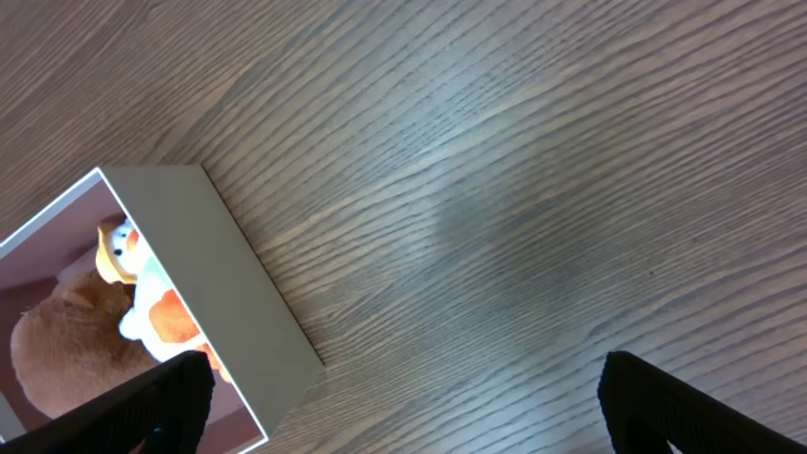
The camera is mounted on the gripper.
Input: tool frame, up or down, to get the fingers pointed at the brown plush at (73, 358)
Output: It's down in the gripper's frame.
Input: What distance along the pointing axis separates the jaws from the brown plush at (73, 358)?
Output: Something like 15.0 centimeters.
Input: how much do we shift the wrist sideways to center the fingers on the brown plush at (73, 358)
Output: Best guess: 23.3 centimeters to the left.
